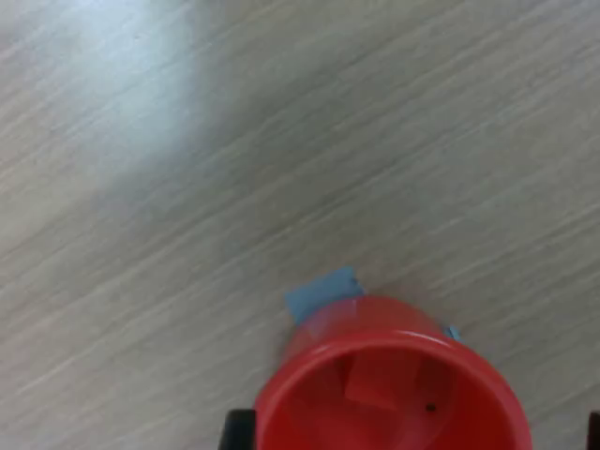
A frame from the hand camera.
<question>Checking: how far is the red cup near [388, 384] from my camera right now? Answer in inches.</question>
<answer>about 9 inches</answer>
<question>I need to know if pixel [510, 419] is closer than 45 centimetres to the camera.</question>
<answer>yes</answer>
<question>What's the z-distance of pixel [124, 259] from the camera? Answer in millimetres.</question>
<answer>about 257 millimetres</answer>
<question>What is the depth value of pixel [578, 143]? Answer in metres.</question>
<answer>about 0.24 metres</answer>
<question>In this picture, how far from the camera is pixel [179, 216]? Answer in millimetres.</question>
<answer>about 253 millimetres</answer>
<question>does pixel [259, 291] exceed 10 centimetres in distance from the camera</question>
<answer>yes</answer>
